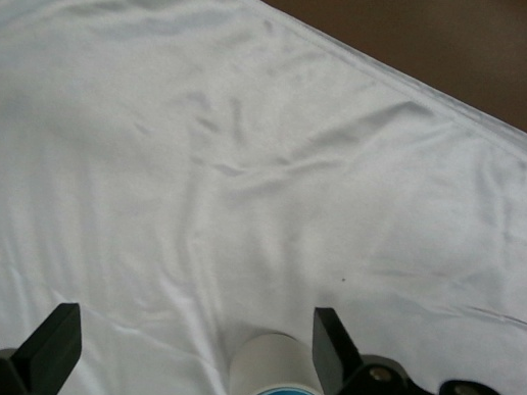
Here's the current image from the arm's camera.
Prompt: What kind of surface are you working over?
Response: A wrinkled white cloth

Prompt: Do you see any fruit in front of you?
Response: No, there isn't any.

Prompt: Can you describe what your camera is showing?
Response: A wrinkled white cloth fills most of the view, with a brown surface in the top right corner, two black gripper fingers at the bottom, and part of a white rounded object with a blue area between them.

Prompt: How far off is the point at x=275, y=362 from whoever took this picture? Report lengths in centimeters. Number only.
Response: 36.6

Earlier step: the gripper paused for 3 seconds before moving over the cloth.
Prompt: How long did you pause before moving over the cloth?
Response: I paused for 3 seconds.

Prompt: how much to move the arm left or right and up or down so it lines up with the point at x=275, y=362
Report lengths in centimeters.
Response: right by 5.9 and down by 12.9

